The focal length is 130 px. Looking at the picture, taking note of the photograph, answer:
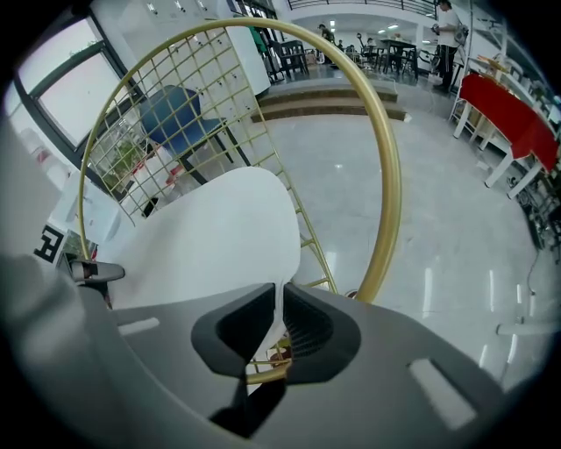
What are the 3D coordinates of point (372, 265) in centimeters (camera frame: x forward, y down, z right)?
(7.8, 3.2, 6.3)

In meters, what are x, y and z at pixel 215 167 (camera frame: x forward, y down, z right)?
(1.146, -0.491, -0.629)

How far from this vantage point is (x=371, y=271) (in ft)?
0.254

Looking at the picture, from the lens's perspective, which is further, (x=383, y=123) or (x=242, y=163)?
(x=242, y=163)

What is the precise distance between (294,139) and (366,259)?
105.3 cm

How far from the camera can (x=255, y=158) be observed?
1.049 m

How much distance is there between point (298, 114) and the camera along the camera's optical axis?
4.180 ft

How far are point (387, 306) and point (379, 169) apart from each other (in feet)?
2.480

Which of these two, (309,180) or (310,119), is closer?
(309,180)

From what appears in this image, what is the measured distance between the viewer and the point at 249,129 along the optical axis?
140.2 cm

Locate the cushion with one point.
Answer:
[210,237]

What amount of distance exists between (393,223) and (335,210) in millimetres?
619

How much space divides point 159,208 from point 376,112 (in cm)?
123.8

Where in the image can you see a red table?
(508, 113)

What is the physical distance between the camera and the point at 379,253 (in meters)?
0.076

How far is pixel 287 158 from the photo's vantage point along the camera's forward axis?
94.5cm

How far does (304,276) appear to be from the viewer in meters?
0.543

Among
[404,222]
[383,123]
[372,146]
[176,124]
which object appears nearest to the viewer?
[383,123]

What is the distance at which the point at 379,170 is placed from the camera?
2.265ft
